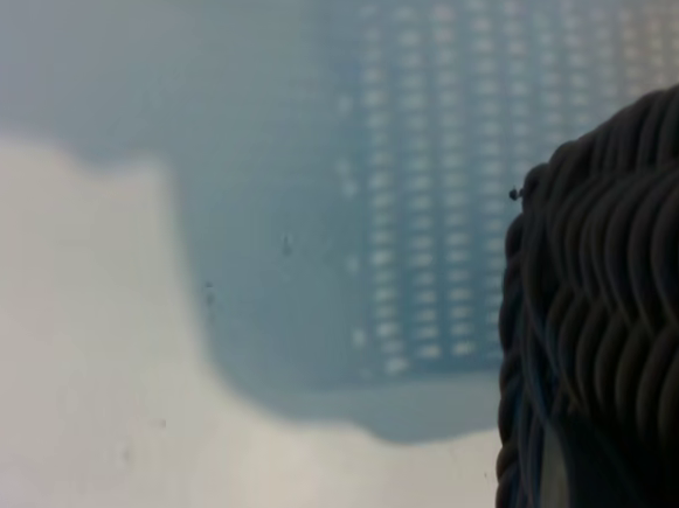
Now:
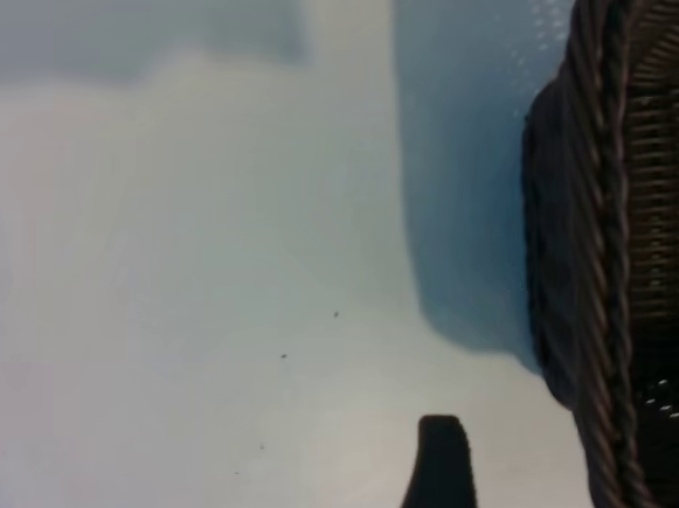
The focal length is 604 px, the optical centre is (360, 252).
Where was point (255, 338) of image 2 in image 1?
[180, 266]
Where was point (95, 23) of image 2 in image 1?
out of view
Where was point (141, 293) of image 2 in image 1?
[22, 173]
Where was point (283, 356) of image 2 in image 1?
[215, 298]
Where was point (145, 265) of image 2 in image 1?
[34, 134]
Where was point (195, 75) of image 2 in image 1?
out of view
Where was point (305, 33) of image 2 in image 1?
out of view
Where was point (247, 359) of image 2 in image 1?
[164, 293]
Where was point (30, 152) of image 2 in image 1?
out of view
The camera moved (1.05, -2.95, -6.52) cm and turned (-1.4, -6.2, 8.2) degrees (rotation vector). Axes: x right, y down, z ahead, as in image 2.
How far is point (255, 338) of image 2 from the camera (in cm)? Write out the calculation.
In image 1: (180, 266)
Lens distortion: small
Corrected for the turn = (180, 266) rotated by (1.4, 6.2, -8.2) degrees = (252, 271)
Parallax in y = 271 − 338 = -67 px
Pixels from centre = 271 − 252 = 19 px
Depth = (focal length × move down − pixels from centre × move ahead) ÷ parallax = (604 × (-2.95) − 19 × (-6.52)) ÷ (-67) = (-1781.8 − (-123.88)) ÷ (-67) = -1657.92 ÷ (-67) = 24.7 cm
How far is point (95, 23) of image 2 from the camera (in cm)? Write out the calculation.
In image 1: out of view, so can't triangulate
Estimated depth ≈ 22.5 cm
